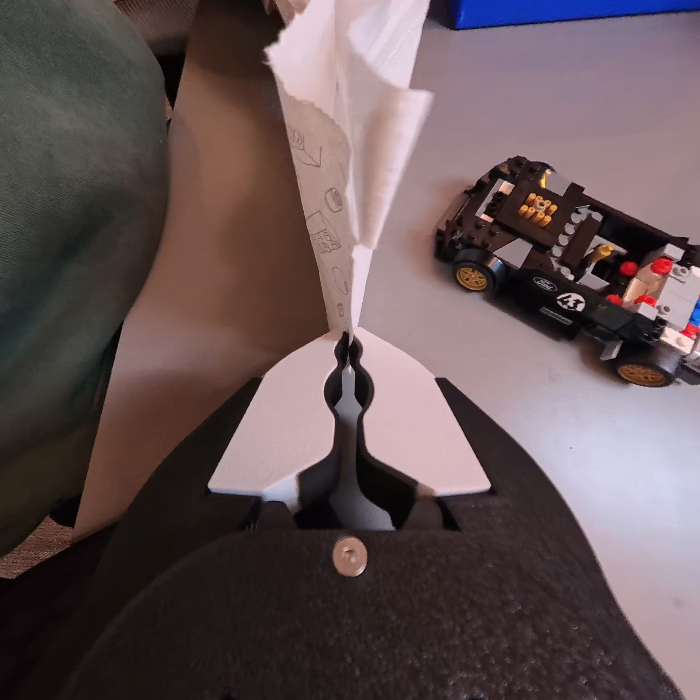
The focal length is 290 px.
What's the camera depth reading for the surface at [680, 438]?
The depth is 15.2 cm.

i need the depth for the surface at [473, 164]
20.0 cm, roughly.

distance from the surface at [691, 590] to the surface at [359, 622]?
Close to 19.5 cm.

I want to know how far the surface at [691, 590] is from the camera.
Somewhere near 13.5 cm.

